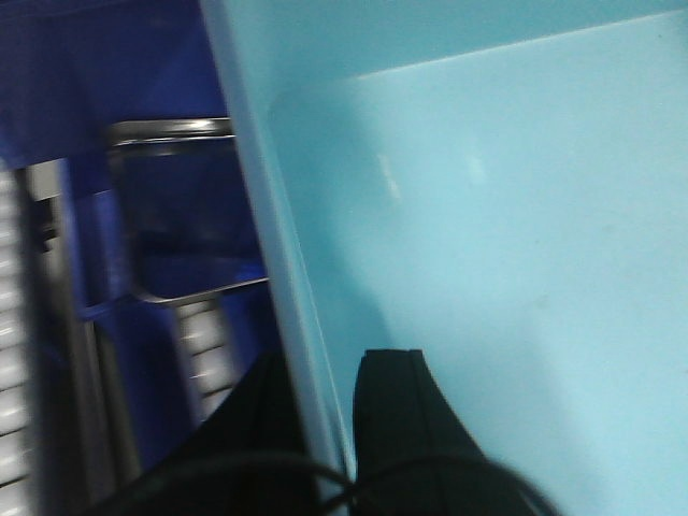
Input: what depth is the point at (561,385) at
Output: 180 millimetres
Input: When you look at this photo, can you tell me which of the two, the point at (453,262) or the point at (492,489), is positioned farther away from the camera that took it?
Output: the point at (453,262)
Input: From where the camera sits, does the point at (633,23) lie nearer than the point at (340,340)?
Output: no
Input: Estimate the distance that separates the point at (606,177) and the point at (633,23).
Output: 70 millimetres
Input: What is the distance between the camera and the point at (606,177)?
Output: 204 millimetres
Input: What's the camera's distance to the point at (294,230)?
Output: 187 millimetres
